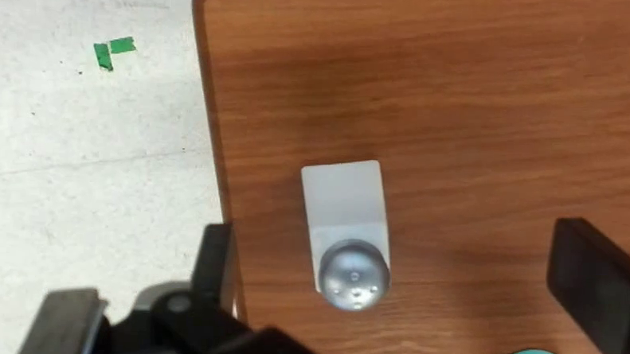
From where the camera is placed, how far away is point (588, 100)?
0.259m

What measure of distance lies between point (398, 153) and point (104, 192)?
0.966m

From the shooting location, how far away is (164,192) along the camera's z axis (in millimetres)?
1121

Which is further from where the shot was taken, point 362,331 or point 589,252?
point 362,331

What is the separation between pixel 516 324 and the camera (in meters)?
0.301

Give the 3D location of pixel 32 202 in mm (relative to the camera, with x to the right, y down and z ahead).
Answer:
(-561, 51, 1136)

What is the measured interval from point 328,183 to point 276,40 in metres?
0.066

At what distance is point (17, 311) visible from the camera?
123.8cm

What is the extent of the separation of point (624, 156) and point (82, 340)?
0.249 metres

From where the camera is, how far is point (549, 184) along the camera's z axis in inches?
10.78

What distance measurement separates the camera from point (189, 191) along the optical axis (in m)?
1.120

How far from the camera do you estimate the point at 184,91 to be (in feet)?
3.436

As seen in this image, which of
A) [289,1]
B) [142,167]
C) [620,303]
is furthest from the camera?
[142,167]

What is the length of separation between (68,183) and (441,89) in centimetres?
101.3

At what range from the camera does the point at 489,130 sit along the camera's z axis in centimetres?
26.6

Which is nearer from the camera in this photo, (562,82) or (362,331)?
(562,82)

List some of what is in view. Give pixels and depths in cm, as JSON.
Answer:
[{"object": "brown wood-grained table", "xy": [496, 83], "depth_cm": 25.8}]

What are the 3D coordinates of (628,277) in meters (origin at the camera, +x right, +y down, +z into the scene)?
(0.068, 0.022, 0.130)
